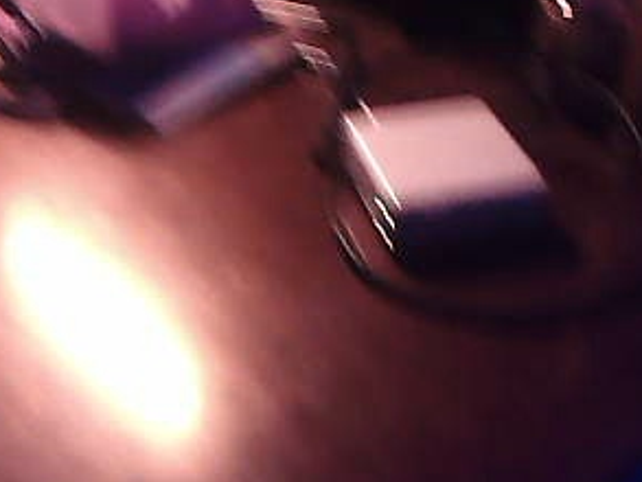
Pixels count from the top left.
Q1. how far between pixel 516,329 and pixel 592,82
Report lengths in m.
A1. 0.194 metres

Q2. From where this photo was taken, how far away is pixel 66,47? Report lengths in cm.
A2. 60.9 centimetres

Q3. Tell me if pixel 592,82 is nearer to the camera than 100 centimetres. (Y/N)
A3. Y

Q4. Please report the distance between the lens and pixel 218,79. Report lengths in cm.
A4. 59.7 centimetres

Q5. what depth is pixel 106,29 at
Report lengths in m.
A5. 0.576 metres

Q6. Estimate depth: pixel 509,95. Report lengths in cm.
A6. 60.5 centimetres

